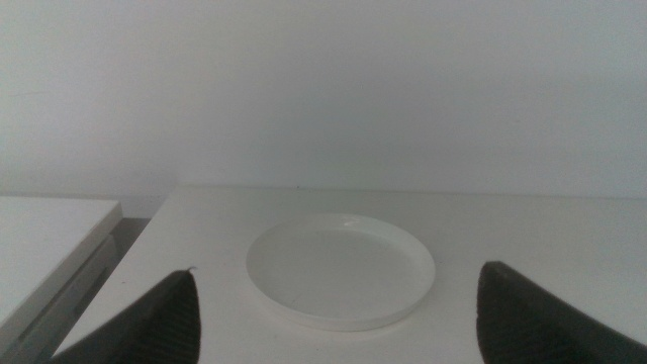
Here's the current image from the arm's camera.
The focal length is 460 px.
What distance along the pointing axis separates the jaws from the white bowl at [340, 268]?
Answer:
12 inches
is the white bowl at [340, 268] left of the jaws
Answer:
nope
